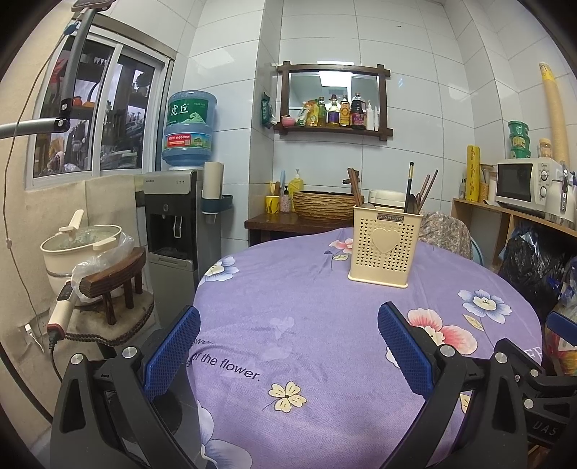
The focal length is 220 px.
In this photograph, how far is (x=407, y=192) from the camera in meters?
0.410

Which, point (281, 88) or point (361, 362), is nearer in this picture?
point (361, 362)

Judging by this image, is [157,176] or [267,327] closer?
[267,327]

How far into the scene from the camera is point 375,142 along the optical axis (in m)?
1.264

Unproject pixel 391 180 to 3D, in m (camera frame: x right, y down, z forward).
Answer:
(0.671, -0.405, 1.306)

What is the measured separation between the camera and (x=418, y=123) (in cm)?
115.2

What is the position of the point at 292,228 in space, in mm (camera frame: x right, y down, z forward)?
(16, -61, 1037)

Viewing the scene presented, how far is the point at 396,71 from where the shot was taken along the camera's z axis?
1.070 meters

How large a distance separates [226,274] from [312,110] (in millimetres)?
1204

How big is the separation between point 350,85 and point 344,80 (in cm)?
5.7

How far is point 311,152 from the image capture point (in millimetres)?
1371

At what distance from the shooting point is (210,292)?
0.385 m

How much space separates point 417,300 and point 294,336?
0.254 meters

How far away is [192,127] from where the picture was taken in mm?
862

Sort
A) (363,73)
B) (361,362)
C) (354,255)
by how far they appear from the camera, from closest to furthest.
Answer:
(361,362), (354,255), (363,73)

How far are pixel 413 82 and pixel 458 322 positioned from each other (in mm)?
1589

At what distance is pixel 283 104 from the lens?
1295mm
